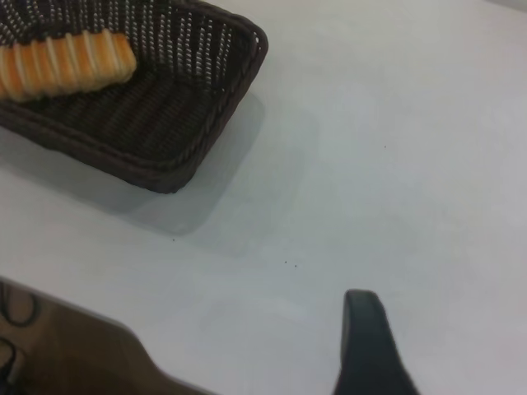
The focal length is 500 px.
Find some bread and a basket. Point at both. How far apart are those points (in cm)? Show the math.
Bread: at (85, 62), depth: about 48.3 cm
Basket: at (146, 131), depth: about 50.3 cm
Offset across the image: about 8.3 cm
Depth offset = 50.3 - 48.3 = 2.0 cm
Total distance = sqrt(offset across the image^2 + depth offset^2) = sqrt(8.3^2 + 2.0^2) = 8.5 cm
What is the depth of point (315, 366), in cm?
40.9
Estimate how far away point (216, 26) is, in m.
0.48
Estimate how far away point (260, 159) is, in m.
0.51
